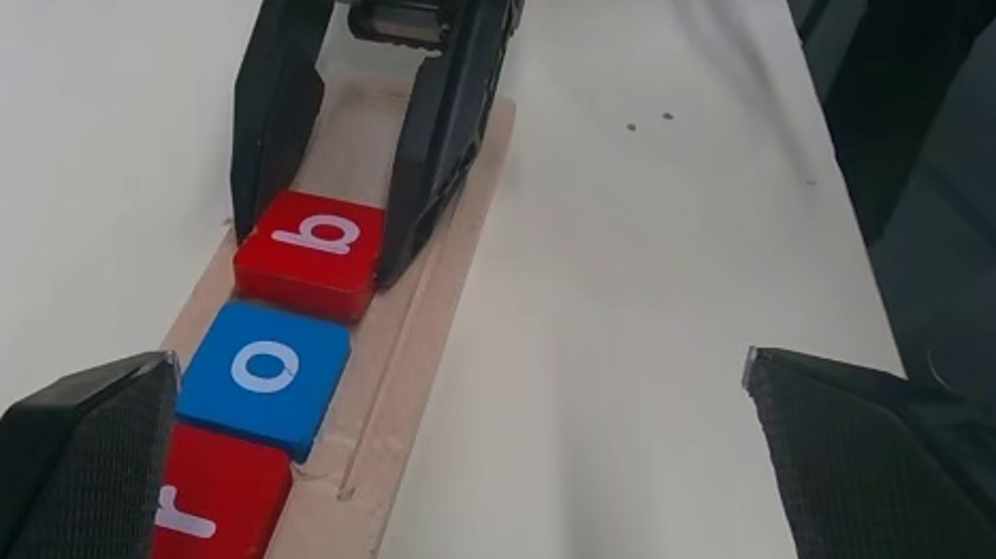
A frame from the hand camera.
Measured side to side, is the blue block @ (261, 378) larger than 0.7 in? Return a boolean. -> True
